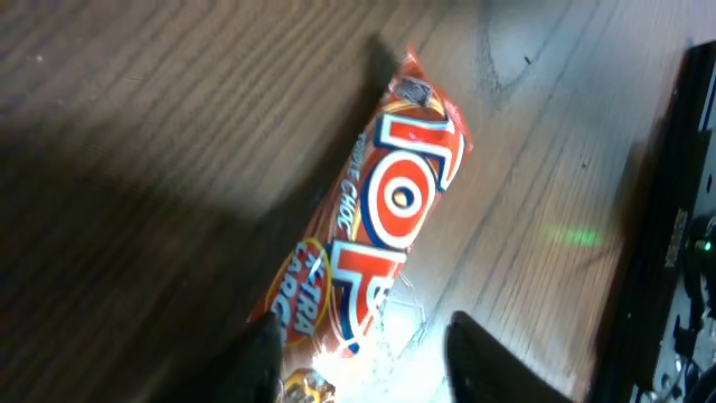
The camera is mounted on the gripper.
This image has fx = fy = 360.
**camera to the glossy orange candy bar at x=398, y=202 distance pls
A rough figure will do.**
~12 cm

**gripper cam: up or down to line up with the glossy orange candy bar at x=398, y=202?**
up

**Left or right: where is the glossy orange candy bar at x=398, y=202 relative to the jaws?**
right

